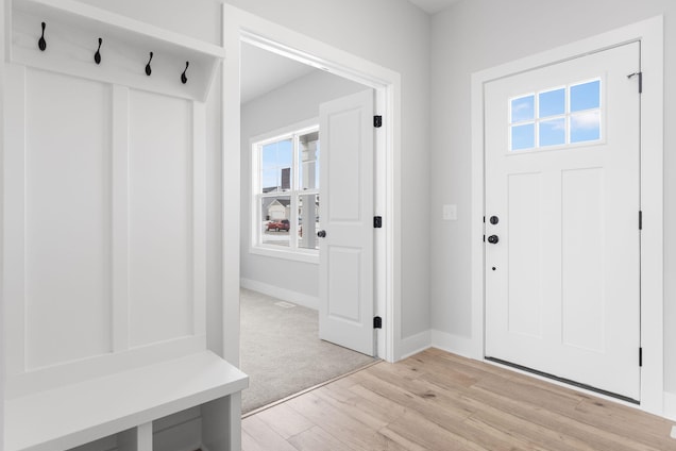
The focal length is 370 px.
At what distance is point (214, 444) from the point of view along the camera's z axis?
5.22 ft

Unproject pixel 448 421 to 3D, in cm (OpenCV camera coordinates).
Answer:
(58, 104, 197)

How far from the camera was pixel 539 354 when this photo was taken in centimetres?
252

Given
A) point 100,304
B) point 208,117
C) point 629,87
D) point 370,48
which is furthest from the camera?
point 370,48

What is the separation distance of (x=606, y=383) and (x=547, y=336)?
39cm

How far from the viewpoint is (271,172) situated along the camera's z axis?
5344mm

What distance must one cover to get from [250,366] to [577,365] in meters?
2.18

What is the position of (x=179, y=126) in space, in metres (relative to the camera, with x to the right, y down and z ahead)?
(-0.73, -0.46, 1.71)

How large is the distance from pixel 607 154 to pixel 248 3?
223 cm

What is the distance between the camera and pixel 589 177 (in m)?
2.30

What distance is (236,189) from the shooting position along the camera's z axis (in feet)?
6.30

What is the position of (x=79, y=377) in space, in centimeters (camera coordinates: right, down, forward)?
(-100, 58, 144)

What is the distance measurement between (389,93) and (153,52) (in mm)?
1731

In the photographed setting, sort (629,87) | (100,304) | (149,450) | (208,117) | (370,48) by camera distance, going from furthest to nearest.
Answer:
(370,48), (629,87), (208,117), (100,304), (149,450)

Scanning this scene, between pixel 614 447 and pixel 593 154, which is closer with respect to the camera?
pixel 614 447

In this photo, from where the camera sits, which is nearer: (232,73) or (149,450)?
(149,450)

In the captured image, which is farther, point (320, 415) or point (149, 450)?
point (320, 415)

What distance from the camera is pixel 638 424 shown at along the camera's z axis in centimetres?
194

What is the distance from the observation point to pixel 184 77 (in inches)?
66.0

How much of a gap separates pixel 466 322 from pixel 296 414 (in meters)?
1.53

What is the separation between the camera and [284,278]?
494 cm

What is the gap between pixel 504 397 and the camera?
223 cm

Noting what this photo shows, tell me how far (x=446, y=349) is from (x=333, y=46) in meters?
2.42
